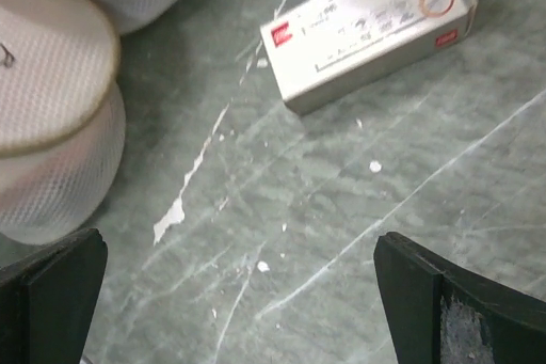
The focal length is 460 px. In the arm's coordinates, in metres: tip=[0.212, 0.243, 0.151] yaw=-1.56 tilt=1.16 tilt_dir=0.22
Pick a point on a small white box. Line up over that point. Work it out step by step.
Small white box: pixel (394, 14)
Going straight down, the gripper lands at: (353, 267)
Gap right in the image: about 0.039 m
Gap up in the image: about 0.136 m
Image right, in the arm's axes = (cos(yaw), sin(yaw)) = (cos(-1.56), sin(-1.56)) = (0.011, -1.000)
Image up, in the arm's axes = (-sin(yaw), cos(yaw)) = (1.000, 0.011)
Move = gap right * image right + gap up * image up = 0.039 * (0.011, -1.000) + 0.136 * (1.000, 0.011) = (0.136, -0.038) m
Target = tip + move = (0.212, 0.243) + (0.136, -0.038) = (0.348, 0.205) m
Distance to move = sqrt(0.136^2 + (-0.038)^2) = 0.141 m
Lined up already (within 0.02 m)? 0.141 >= 0.02, so no
